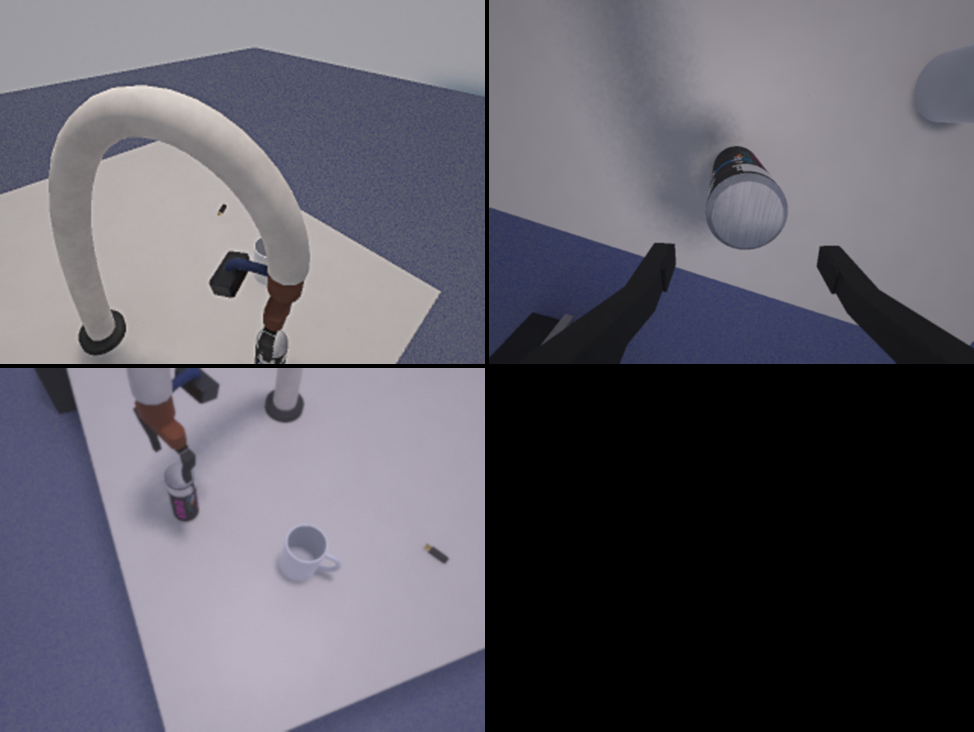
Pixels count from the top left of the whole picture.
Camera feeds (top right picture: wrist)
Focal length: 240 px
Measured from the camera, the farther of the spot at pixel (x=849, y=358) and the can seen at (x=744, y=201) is the spot at pixel (x=849, y=358).
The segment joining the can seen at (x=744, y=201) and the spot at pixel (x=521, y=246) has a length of 126.6 centimeters.
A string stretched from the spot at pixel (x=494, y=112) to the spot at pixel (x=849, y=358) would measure 166.3 centimeters.
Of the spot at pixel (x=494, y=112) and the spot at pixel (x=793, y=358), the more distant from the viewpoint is the spot at pixel (x=793, y=358).
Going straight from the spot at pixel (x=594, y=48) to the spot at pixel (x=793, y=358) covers 152.3 centimeters.
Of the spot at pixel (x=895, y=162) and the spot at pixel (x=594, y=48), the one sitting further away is the spot at pixel (x=895, y=162).
